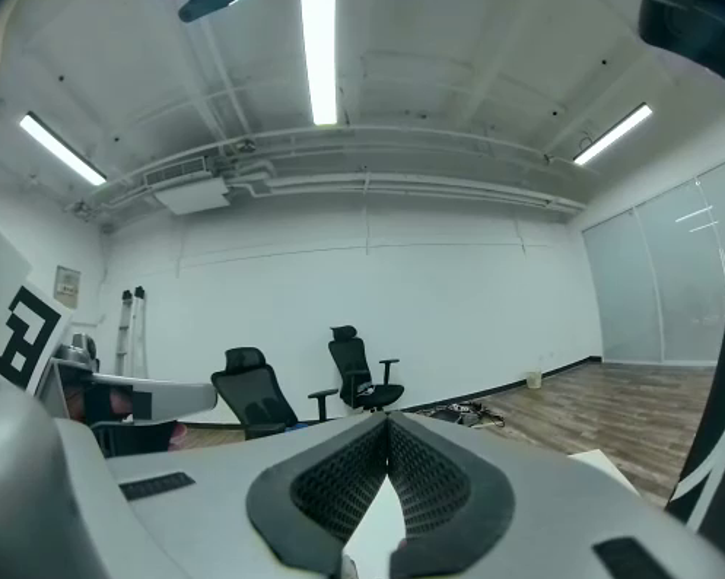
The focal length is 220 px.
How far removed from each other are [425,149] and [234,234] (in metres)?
2.657

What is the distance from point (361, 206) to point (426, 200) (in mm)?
955

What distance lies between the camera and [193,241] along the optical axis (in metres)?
2.608

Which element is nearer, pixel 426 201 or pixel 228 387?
pixel 228 387

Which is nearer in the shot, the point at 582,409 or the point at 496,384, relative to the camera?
the point at 582,409

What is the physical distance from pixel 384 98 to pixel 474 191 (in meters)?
1.648

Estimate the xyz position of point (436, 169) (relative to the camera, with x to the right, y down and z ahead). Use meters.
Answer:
(1.031, -1.744, 2.855)

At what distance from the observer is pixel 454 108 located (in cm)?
229.5

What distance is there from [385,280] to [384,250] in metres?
0.401

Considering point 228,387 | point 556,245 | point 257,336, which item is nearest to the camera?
point 228,387

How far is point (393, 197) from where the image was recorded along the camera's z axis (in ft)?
9.602

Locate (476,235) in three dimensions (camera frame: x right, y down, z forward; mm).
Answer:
(1639, -810, 2909)

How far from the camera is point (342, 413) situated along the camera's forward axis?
2.286 m

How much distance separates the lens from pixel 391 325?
8.452ft

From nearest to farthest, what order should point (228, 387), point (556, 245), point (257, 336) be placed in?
point (228, 387)
point (257, 336)
point (556, 245)

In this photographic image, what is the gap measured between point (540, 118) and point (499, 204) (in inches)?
59.21

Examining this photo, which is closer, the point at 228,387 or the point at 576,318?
the point at 228,387

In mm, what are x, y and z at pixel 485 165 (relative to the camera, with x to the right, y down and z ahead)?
(1890, -2017, 2938)

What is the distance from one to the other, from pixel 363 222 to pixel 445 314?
1.586m

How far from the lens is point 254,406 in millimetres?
1318

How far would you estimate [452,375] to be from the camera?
8.220 ft

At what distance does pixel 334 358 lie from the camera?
2142 millimetres

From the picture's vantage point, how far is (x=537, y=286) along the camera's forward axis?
280.7 cm
